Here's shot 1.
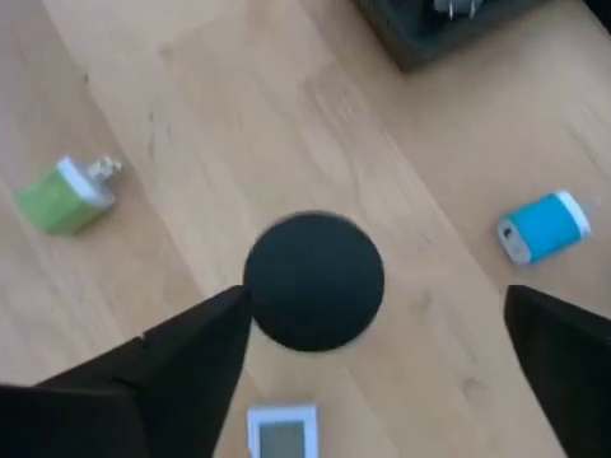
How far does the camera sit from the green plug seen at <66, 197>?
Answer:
21.7 cm
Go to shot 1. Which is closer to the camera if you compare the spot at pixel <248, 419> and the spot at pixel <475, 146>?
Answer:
the spot at pixel <248, 419>
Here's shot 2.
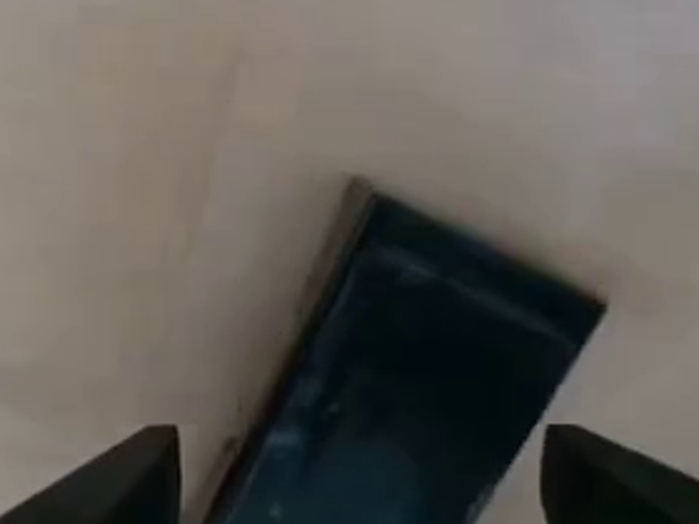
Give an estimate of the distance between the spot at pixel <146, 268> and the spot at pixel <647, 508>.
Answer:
7.1 cm
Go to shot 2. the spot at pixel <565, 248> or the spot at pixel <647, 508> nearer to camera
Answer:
the spot at pixel <647, 508>
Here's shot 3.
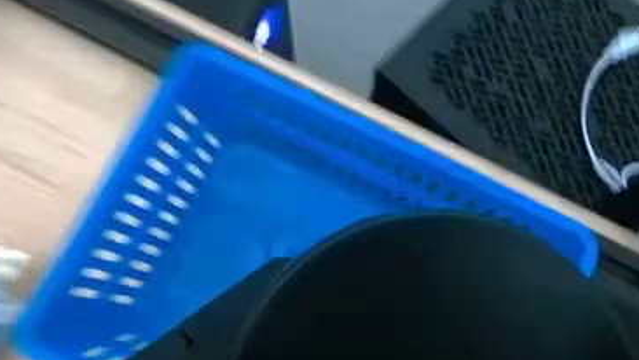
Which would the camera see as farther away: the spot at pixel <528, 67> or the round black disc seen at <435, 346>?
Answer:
the spot at pixel <528, 67>
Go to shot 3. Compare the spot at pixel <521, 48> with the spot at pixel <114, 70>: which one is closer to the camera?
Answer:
the spot at pixel <114, 70>
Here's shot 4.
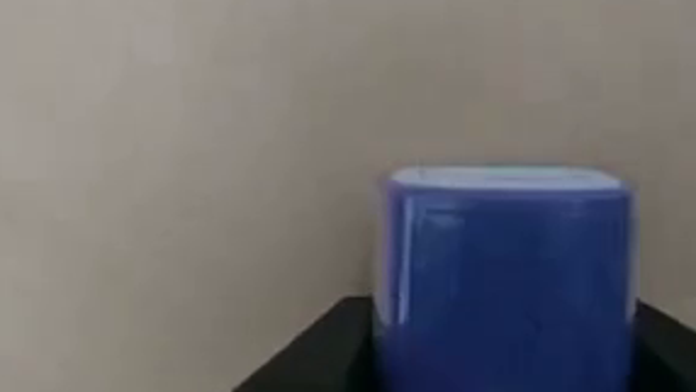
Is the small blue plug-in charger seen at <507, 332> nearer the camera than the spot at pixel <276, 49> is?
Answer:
yes
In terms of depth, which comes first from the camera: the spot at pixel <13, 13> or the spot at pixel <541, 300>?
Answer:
the spot at pixel <541, 300>
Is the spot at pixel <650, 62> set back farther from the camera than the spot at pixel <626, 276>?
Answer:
yes
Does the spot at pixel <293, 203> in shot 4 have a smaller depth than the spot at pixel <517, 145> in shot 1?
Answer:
yes
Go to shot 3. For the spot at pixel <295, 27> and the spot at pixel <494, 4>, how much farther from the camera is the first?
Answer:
58.7 cm
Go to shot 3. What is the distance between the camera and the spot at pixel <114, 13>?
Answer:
23.8 cm
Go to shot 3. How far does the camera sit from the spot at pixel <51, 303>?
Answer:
17.6 cm
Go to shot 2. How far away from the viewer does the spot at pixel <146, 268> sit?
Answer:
11.4 cm
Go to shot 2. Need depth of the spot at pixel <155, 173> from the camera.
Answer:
11.1 cm
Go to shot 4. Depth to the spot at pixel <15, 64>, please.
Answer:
11.7 cm
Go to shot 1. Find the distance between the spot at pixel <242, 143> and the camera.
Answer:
24.7 cm
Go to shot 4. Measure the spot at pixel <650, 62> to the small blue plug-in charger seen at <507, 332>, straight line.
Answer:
5.6 cm
